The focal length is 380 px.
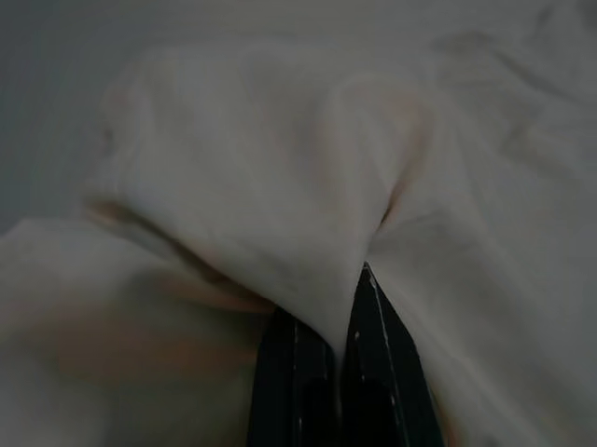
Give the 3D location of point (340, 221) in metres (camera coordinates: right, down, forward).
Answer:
(0.008, -0.001, 0.083)

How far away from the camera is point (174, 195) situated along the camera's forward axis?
89 mm

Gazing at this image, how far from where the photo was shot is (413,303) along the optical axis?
9.8 centimetres

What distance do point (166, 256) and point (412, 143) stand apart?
0.080m

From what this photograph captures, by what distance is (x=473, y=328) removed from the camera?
0.096 metres

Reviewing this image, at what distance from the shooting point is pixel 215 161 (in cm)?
9.5

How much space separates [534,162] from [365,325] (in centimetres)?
10.9

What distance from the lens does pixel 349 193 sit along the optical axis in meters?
0.090

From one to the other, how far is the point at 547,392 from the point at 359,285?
5.2 cm

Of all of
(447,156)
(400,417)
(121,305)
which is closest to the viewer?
(400,417)

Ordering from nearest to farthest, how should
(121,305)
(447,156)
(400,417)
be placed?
(400,417) < (121,305) < (447,156)

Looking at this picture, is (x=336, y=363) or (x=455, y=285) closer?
(x=336, y=363)

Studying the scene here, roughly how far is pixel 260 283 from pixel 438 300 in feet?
0.167

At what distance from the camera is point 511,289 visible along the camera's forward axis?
97 mm

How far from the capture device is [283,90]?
11.1cm

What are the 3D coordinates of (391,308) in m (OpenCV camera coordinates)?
(0.018, 0.017, 0.075)

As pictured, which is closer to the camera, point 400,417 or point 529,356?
point 400,417

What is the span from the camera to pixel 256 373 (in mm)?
67

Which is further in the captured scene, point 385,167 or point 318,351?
point 385,167

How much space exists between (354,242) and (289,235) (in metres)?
0.014

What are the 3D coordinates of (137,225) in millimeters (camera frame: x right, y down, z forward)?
(-39, 0, 90)

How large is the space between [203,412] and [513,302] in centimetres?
8.0

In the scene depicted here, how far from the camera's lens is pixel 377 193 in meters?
0.097
